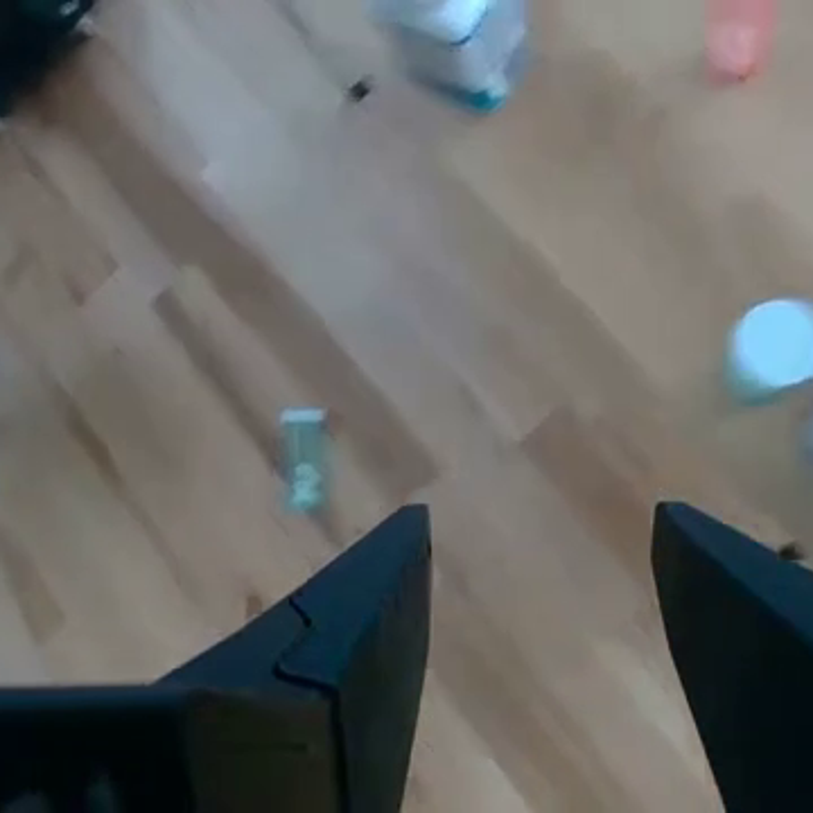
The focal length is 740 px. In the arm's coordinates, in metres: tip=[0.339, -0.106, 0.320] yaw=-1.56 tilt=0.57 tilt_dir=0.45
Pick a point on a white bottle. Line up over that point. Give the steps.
White bottle: pixel (457, 37)
Going straight down, the gripper lands at: (653, 522)
Gap right in the picture ~ -0.054 m
Gap up in the picture ~ 0.172 m
Picture right, in the arm's axes = (cos(yaw), sin(yaw)) = (cos(-1.56), sin(-1.56)) = (0.011, -1.000)
Picture up, in the arm's axes = (-sin(yaw), cos(yaw)) = (1.000, 0.011)
Move = gap right * picture right + gap up * picture up = -0.054 * (0.011, -1.000) + 0.172 * (1.000, 0.011) = (0.171, 0.056) m
Goal = tip + move = (0.339, -0.106) + (0.171, 0.056) = (0.510, -0.050) m
Distance to move = sqrt(0.171**2 + 0.056**2) = 0.180 m
Lined up already (within 0.02 m)? 0.180 >= 0.02, so no
